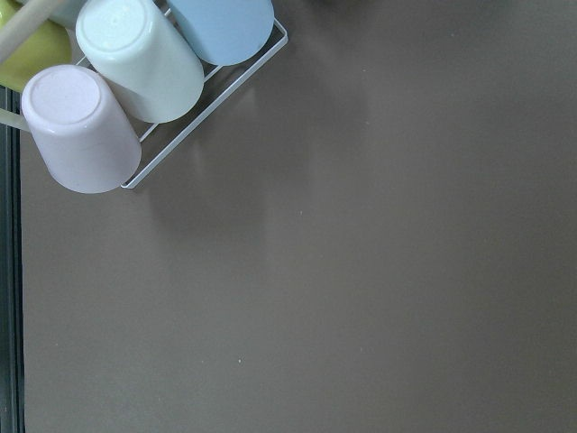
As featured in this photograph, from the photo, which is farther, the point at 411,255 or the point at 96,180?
the point at 411,255

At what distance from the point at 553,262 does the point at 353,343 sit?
0.663ft

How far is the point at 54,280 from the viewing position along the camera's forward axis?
17.13 inches

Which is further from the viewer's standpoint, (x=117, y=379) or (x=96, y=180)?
(x=117, y=379)

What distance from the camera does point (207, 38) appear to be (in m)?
0.311

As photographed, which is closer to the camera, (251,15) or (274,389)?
(251,15)

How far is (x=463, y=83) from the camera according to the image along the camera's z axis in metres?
0.393

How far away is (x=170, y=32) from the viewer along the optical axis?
28.8 cm

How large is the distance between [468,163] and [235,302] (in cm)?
26.0

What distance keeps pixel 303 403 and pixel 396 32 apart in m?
0.367

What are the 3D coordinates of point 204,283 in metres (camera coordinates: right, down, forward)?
(-0.084, 0.064, 0.416)

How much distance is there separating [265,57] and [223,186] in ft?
0.437

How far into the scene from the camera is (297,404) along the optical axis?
40.7cm

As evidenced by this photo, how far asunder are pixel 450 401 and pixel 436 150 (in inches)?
9.33

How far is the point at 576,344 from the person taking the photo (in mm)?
391

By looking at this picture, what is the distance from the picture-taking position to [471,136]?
0.397m

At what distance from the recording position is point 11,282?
445 mm

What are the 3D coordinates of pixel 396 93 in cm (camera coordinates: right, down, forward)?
(10.2, -12.0, 40.0)

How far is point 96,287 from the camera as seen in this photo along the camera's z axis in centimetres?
43.0

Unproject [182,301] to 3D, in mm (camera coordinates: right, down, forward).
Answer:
(-106, 82, 418)

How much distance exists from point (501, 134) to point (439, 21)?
123mm
